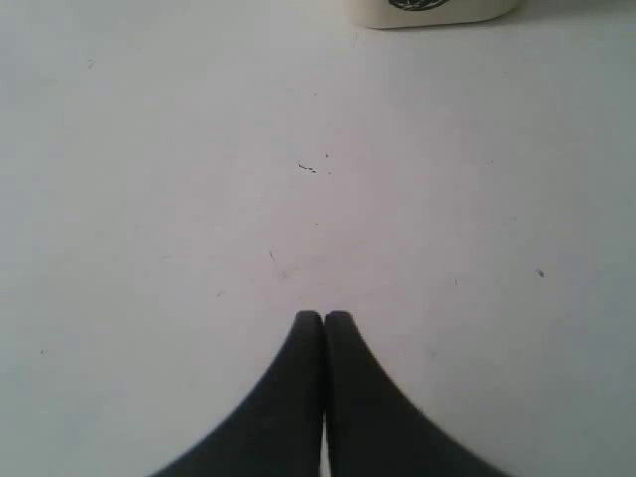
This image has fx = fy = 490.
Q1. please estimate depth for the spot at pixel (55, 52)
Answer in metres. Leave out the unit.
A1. 0.459

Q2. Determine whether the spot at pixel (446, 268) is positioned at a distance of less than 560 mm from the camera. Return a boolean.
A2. true

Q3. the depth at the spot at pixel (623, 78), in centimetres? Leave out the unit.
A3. 32.6

